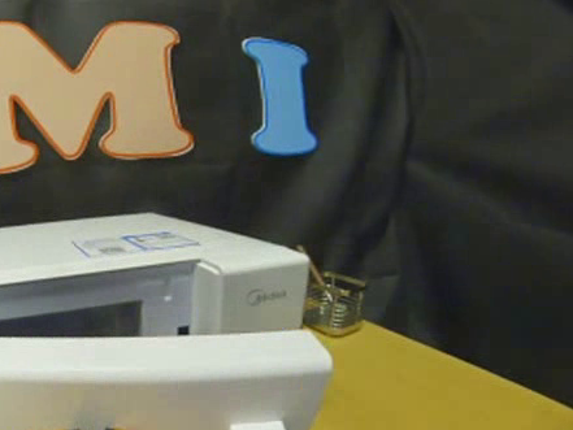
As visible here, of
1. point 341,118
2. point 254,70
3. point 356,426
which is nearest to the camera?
point 356,426

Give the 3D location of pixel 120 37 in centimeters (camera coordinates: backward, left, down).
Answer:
(-55.5, 21.7, -32.1)

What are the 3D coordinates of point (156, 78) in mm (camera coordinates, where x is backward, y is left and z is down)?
(-593, 178, -244)

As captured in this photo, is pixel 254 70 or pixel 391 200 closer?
pixel 254 70

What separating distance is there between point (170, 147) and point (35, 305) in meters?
0.453

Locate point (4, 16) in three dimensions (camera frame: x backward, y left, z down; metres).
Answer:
(-0.434, 0.344, -0.350)

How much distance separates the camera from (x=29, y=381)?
10.5 centimetres

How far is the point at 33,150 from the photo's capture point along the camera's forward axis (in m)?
0.467

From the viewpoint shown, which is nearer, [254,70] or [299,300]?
[299,300]

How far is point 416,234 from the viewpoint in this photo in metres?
1.029

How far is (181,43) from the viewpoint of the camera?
2.069ft

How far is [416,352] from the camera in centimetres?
62.2

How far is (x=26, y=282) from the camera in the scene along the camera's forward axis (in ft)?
0.627

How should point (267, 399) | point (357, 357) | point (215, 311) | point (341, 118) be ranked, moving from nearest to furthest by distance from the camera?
point (267, 399), point (215, 311), point (357, 357), point (341, 118)

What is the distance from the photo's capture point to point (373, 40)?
36.02 inches

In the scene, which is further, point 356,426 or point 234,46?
point 234,46

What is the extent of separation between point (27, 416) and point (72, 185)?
1.550 feet

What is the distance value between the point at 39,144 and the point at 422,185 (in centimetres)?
85.0

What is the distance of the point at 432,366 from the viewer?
0.574 m

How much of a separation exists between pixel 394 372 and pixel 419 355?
0.288ft

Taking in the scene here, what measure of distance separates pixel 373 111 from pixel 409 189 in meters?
0.235

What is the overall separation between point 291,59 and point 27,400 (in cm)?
79.7

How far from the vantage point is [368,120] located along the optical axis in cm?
89.7
